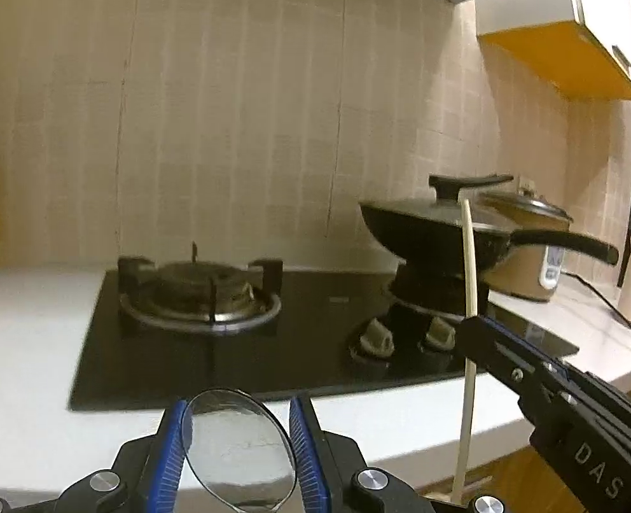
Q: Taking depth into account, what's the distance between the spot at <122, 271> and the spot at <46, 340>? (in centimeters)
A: around 14.7 cm
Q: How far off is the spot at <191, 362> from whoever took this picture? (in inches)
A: around 13.9 in
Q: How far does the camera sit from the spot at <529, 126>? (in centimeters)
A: around 110.2 cm
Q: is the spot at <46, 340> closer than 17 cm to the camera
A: no
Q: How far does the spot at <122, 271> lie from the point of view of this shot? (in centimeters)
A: around 46.7 cm
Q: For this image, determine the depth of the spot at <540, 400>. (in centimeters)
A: around 10.6 cm
